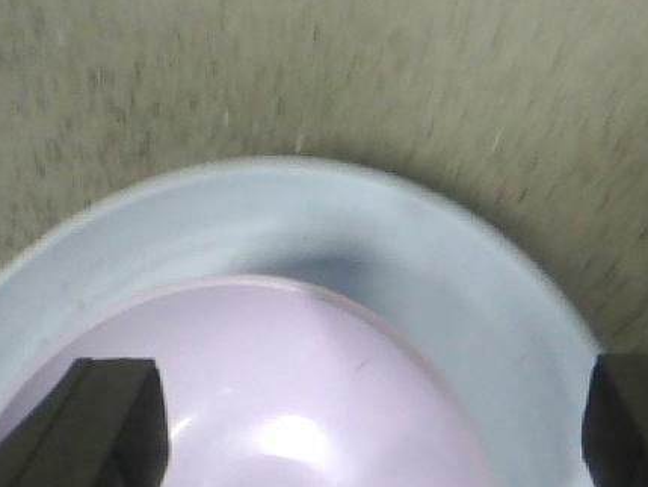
[request] Check whether the point at (70, 462) lies at a greater depth than the point at (133, 121).
[reply] no
[request] From the point at (295, 233), how far is the point at (133, 121)? Tell me briefly.
[reply] roughly 90 mm
[request] Looking at this photo, what's the depth of the point at (295, 233)? Answer in a sentence.
[reply] The point at (295, 233) sits about 246 mm away.
[request] What's the camera's distance to the point at (571, 280)? Tell me briefly.
[reply] 245 mm from the camera.
[request] Taking 170 mm as the threshold, is the point at (594, 392) beyond it from the camera?
[reply] no
